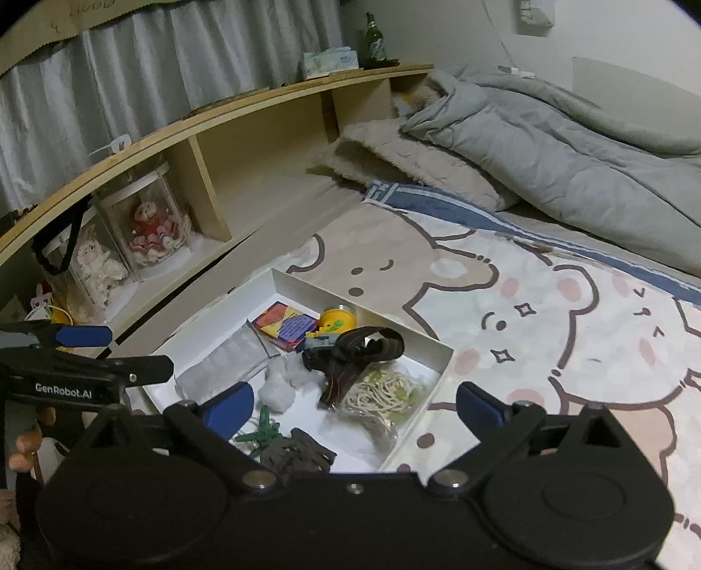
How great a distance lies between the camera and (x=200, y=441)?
0.065m

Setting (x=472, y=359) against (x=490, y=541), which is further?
(x=472, y=359)

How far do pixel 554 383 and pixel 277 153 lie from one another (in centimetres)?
99.9

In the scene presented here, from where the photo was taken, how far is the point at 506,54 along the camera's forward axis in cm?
84.1

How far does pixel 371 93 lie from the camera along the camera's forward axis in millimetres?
951

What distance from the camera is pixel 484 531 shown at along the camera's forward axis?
0.042 m

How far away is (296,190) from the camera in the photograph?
2.720ft

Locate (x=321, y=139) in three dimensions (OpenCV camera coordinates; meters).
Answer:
(-0.134, -0.619, 1.105)

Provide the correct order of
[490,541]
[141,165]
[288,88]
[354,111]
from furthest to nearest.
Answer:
[354,111]
[288,88]
[141,165]
[490,541]

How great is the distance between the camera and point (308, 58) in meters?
0.814

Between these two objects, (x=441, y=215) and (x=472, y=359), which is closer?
(x=472, y=359)

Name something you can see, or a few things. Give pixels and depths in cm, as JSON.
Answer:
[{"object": "cartoon bear blanket", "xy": [525, 316], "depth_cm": 44.9}, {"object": "green bottle", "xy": [375, 39], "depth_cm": 97.8}, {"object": "card box", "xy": [287, 327], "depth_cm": 45.1}, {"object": "wooden shelf", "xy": [262, 131], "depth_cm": 88.8}, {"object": "grey duvet", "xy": [569, 148], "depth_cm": 61.3}, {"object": "tissue box", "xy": [329, 61], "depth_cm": 83.0}]

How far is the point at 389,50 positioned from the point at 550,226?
99.6 cm

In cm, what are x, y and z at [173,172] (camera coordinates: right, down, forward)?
(-40.6, -29.6, 59.9)

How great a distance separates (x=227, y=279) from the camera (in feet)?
2.008

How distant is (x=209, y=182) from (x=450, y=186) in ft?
1.688

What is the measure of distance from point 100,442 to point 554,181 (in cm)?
79.6

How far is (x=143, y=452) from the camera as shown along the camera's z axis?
5.6 centimetres
